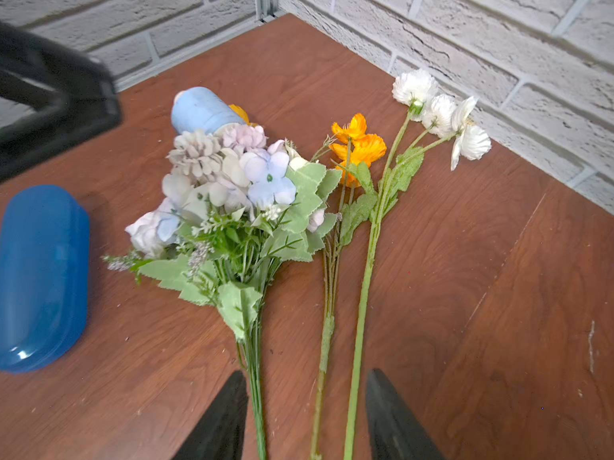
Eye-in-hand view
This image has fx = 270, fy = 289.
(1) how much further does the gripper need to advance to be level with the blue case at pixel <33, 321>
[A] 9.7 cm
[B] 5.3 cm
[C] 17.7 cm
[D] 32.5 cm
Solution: A
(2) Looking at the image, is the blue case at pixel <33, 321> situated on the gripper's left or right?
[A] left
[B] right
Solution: A
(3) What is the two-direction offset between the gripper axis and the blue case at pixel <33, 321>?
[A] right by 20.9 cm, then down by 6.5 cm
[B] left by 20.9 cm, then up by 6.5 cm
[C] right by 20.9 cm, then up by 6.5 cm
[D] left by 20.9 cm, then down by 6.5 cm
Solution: D
